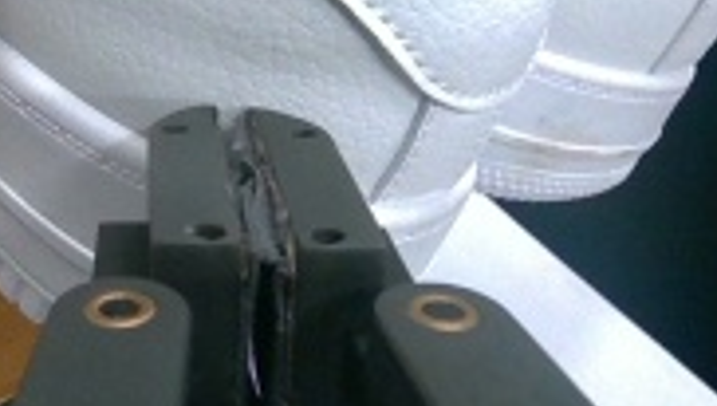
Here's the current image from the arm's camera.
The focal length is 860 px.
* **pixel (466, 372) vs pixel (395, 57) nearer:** pixel (466, 372)
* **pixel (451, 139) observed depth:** 14 centimetres
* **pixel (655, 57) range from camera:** 24 centimetres
